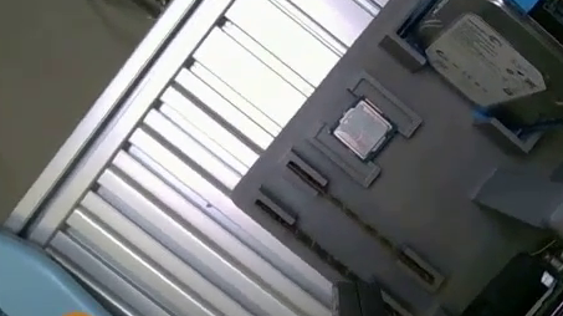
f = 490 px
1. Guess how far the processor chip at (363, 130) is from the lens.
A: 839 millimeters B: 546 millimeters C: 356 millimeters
C
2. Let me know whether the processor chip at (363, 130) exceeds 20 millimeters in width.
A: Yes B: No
A
